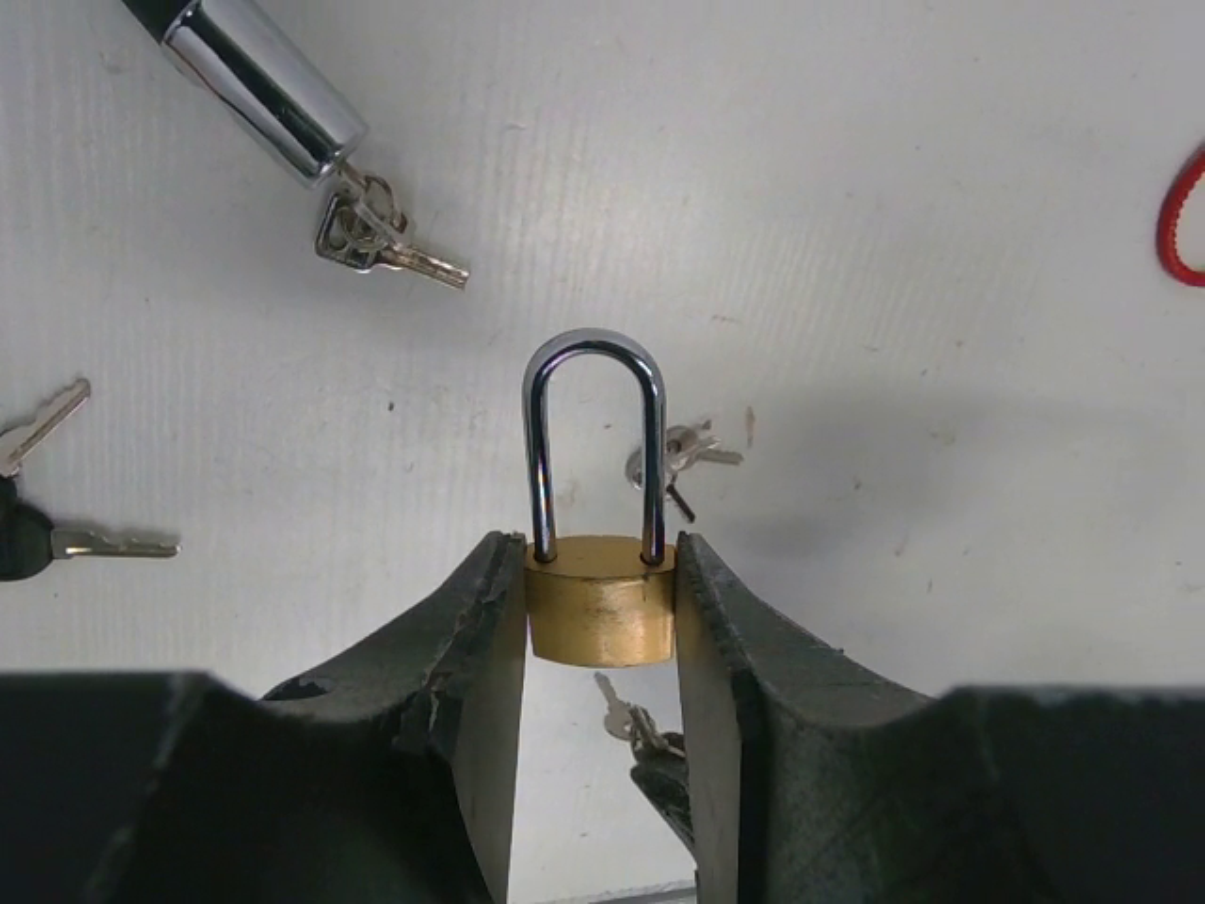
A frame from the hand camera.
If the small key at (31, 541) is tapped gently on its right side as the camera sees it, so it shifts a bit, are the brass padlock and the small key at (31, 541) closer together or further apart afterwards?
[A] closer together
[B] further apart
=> [B]
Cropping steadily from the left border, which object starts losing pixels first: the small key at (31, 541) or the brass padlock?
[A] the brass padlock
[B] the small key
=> [B]
